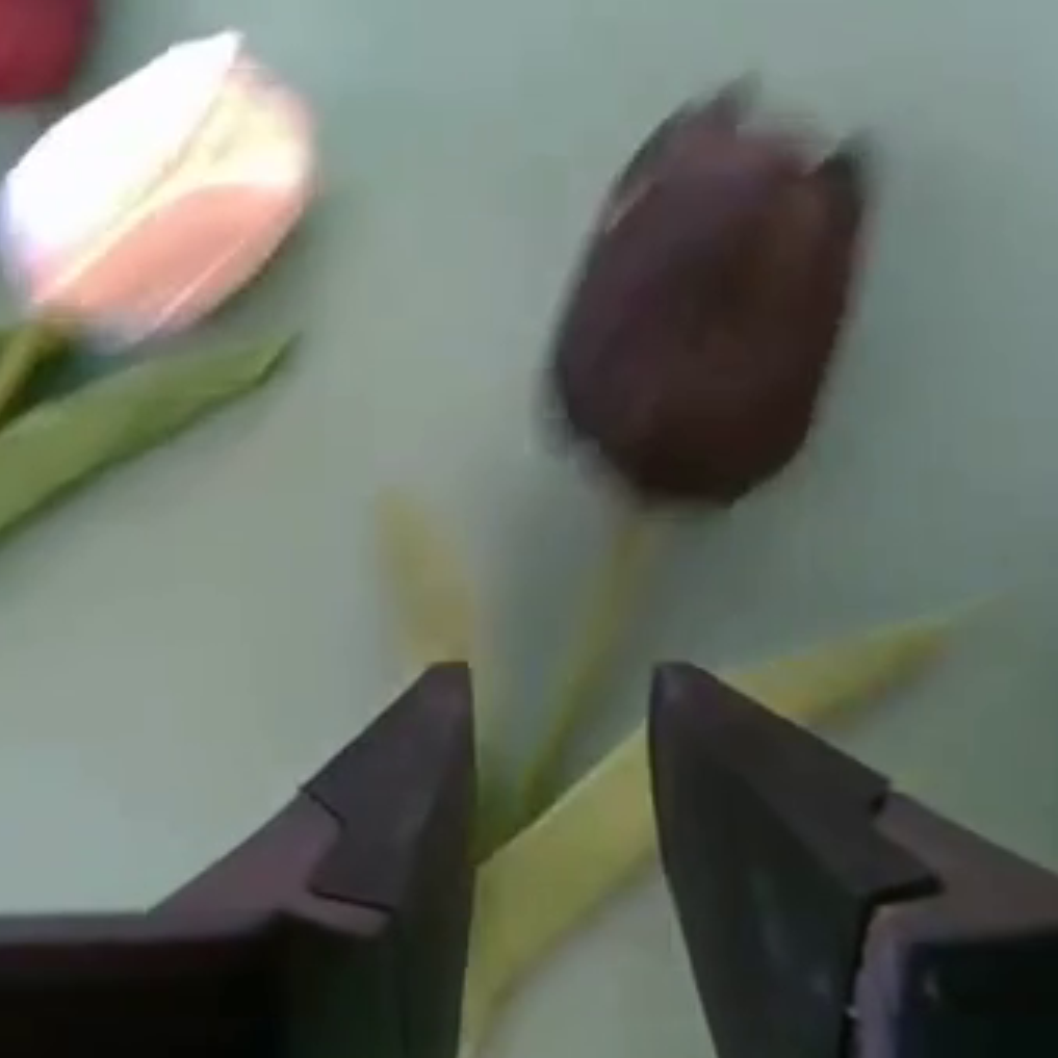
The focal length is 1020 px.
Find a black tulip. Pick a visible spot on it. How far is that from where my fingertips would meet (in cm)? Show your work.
Where the fingertips would meet: at (585, 702), depth ≈ 10.9 cm
Black tulip: at (710, 291), depth ≈ 11.0 cm
Forward = object depth - fingertip depth = 11.0 - 10.9 = 0.1 cm
Right of the fingertips ≈ 1.4 cm
Down from the fingertips ≈ -4.4 cm
Distance = sqrt(forward^2 + right^2 + down^2) = sqrt(0.1^2 + 1.4^2 + (-4.4)^2) = 4.6 cm
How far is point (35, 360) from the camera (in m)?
0.175
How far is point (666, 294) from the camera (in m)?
0.112
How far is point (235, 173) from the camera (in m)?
0.146
